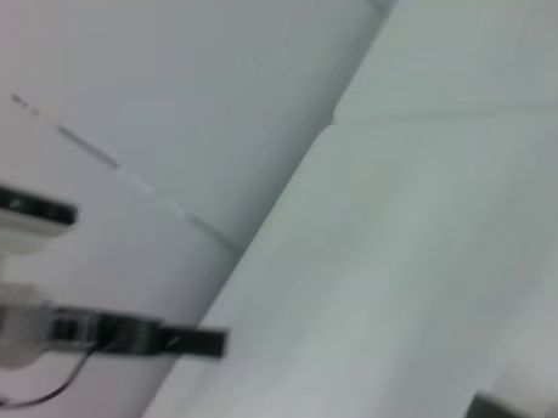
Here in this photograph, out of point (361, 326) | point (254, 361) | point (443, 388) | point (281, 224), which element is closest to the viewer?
point (443, 388)

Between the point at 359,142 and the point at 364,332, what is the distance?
0.934ft

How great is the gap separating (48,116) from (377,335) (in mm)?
490

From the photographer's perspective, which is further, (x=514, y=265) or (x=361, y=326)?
(x=361, y=326)

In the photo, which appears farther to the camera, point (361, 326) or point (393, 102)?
point (393, 102)

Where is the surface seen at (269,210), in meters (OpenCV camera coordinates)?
(-0.013, 0.002, 1.010)

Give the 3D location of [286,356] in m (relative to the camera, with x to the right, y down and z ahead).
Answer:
(0.007, 0.145, 0.730)

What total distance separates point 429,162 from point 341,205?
0.435 feet

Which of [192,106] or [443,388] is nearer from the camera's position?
[443,388]

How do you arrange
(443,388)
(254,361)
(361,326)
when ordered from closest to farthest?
(443,388)
(361,326)
(254,361)

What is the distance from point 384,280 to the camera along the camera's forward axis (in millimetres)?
670

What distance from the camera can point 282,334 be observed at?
759 mm

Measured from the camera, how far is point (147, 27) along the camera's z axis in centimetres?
92.2

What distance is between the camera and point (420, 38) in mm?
890

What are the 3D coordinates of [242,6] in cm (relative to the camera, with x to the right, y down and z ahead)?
(-4.8, -26.6, 96.5)

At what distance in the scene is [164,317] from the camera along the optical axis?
3.183 ft

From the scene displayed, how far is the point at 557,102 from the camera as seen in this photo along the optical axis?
2.005 feet

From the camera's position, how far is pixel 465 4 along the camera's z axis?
33.37 inches

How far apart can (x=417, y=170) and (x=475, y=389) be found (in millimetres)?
275

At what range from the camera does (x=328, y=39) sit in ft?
3.34

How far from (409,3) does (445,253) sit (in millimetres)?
472

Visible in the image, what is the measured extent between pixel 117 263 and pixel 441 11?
1.667 ft

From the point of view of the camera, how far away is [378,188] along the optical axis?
772mm
